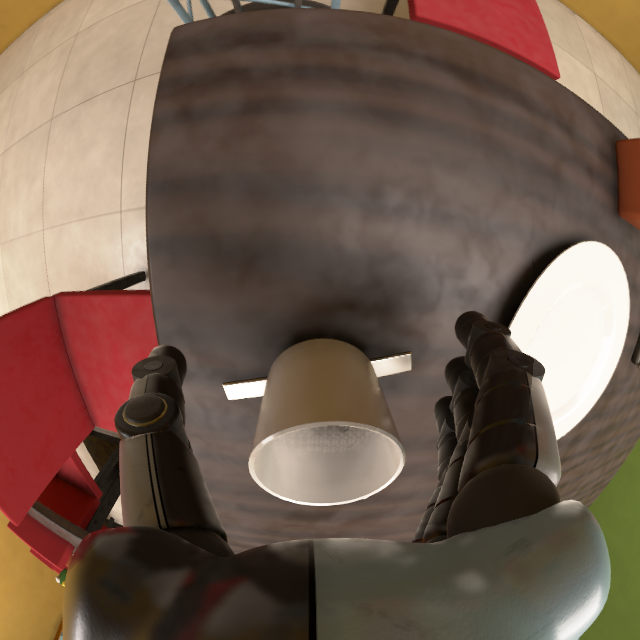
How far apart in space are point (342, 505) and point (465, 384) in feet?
0.837

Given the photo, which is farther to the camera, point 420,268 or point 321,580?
point 420,268

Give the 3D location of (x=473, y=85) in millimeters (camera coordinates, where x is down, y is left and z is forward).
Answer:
(-190, -124, 138)

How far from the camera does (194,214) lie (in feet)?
0.573

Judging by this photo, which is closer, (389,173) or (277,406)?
(277,406)

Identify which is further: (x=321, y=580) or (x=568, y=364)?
(x=568, y=364)

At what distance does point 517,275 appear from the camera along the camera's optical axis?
0.192 metres

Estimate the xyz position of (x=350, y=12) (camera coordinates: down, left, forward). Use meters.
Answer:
(-0.246, -0.024, 0.117)

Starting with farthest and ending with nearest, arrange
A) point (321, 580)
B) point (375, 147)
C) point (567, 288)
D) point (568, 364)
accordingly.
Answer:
point (568, 364)
point (567, 288)
point (375, 147)
point (321, 580)

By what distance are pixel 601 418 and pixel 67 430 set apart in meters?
1.239

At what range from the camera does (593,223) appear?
0.172 m

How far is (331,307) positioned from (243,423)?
0.448ft

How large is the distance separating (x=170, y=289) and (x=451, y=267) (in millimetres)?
219

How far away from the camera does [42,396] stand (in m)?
0.425

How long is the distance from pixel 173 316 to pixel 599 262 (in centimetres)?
40.7

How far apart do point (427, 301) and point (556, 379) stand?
20.6 cm

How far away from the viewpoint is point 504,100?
0.140 meters

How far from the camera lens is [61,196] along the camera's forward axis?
2.549 feet

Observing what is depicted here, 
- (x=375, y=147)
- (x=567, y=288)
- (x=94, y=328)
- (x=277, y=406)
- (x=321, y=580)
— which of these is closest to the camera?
(x=321, y=580)

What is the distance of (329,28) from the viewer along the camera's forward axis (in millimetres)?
124

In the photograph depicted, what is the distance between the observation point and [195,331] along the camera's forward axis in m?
0.205

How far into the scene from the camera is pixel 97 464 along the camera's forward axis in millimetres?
1274

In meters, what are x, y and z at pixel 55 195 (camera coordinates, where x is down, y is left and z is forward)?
(-0.596, 1.265, 0.770)
